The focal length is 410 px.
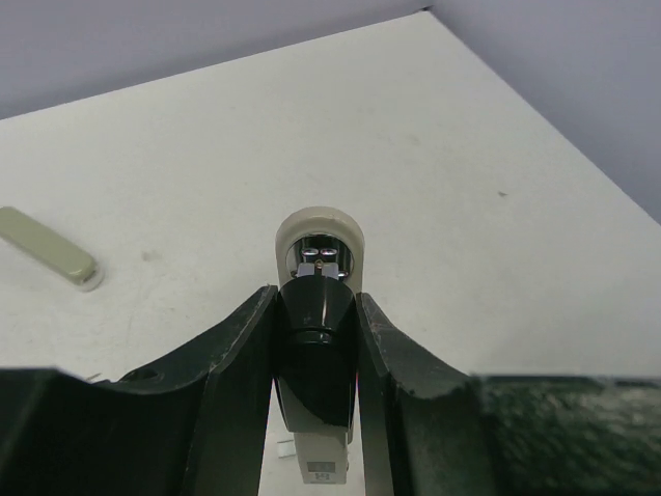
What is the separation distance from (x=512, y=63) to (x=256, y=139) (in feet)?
1.55

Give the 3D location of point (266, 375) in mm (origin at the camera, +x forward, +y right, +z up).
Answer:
(74, -12, -23)

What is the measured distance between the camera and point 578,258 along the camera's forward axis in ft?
1.71

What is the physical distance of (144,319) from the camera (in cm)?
40.0

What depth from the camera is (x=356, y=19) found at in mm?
703

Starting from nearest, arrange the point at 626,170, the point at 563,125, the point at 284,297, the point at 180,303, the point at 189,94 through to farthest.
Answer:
the point at 284,297
the point at 180,303
the point at 189,94
the point at 626,170
the point at 563,125

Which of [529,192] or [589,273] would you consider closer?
[589,273]

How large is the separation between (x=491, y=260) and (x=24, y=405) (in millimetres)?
517

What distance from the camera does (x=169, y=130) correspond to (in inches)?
20.67

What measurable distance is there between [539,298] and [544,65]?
16.03 inches

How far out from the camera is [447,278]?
47.6 cm

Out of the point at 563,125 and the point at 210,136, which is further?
the point at 563,125

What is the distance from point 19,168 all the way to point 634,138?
81.4cm

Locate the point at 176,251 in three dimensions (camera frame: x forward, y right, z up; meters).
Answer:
(0.442, -0.167, -0.004)

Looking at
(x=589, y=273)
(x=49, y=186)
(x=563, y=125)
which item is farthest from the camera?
(x=563, y=125)

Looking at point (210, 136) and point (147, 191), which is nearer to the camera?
point (147, 191)

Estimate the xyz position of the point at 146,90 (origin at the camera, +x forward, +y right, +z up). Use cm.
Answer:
(55.3, -25.0, 21.4)

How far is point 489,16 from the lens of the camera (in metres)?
0.70

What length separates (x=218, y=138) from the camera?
530 mm

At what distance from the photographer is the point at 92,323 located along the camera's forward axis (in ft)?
1.28

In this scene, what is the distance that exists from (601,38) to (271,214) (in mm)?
529

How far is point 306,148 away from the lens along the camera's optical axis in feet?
1.78

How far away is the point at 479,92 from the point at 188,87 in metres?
0.45
